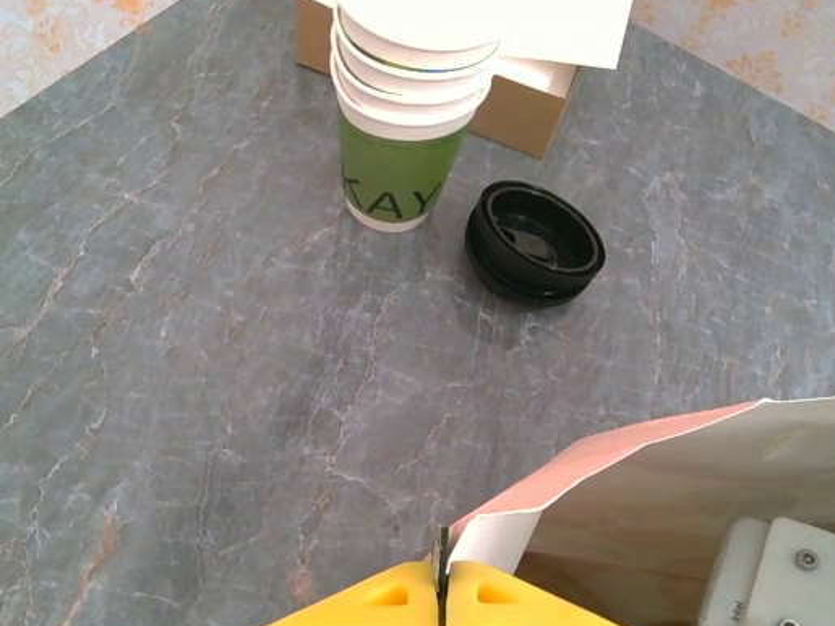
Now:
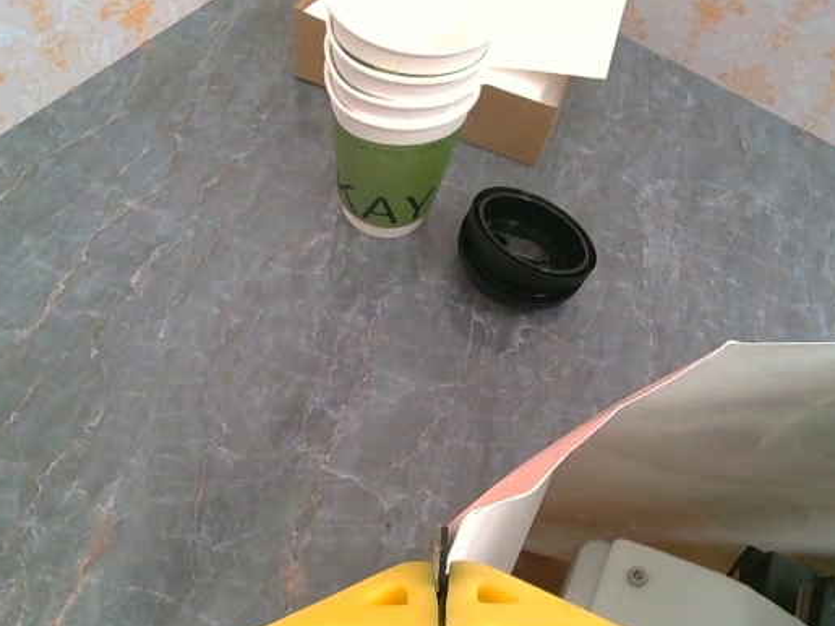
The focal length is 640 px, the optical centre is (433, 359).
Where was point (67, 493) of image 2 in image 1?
[70, 497]
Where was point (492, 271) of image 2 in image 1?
[499, 269]
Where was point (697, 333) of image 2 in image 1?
[705, 330]
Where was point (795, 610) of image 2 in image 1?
moved
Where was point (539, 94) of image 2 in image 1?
[547, 85]
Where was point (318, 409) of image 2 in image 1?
[324, 410]
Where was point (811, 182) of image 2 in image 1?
[819, 175]
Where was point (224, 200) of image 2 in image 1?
[225, 192]
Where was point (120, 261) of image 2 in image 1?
[120, 257]
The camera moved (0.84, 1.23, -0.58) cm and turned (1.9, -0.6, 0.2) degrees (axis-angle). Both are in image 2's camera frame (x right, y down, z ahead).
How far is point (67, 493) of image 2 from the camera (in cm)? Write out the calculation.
Match in image 1: (70, 497)
Lens distortion: small
With the camera's turn undone = (70, 497) rotated by (-1.9, 0.6, -0.2) degrees = (77, 520)
Shift in y = 520 - 493 = 27 px
Pixels from centre = 520 - 359 = 161 px
Depth = (focal length * move down - pixels from centre * move ahead) / shift = (640 * 1.23 - 161 * (-0.58)) / 27 = (787.2 - (-93.38)) / 27 = 880.58 / 27 = 32.6 cm
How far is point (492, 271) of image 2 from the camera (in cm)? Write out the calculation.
Match in image 1: (499, 269)
Lens distortion: small
With the camera's turn undone = (499, 269) rotated by (-1.9, 0.6, -0.2) degrees = (505, 290)
Shift in y = 290 - 271 = 19 px
Pixels from centre = 290 - 359 = -69 px
Depth = (focal length * move down - pixels from centre * move ahead) / shift = (640 * 1.23 - (-69) * (-0.58)) / 19 = (787.2 - 40.02) / 19 = 747.18 / 19 = 39.3 cm
